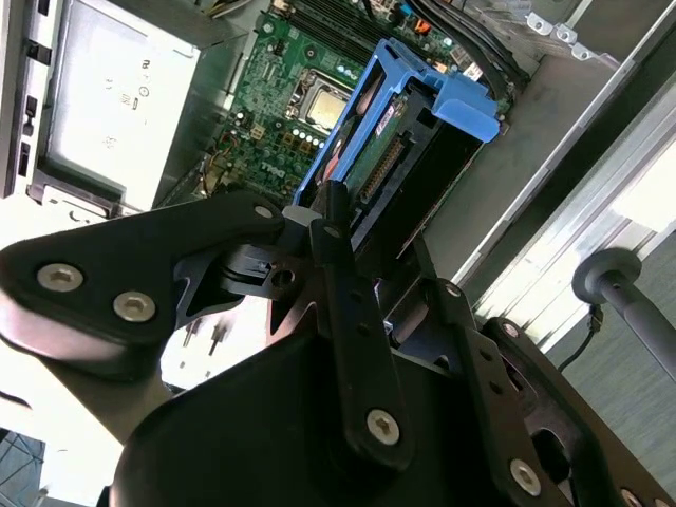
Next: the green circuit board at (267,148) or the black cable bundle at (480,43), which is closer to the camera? The black cable bundle.
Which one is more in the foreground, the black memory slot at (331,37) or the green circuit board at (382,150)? The green circuit board.
